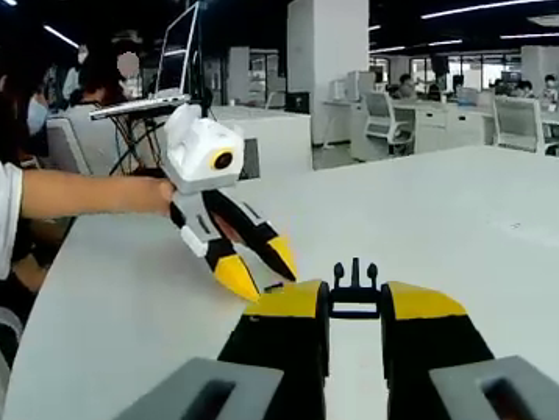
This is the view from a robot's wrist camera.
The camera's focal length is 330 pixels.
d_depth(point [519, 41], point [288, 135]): 148.2 cm.
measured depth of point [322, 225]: 47.4 cm.
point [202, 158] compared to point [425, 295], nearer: Point [425, 295].
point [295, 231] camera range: 45.8 cm.
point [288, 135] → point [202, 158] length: 195.1 cm.
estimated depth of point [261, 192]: 63.6 cm.
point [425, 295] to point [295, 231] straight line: 36.5 cm.
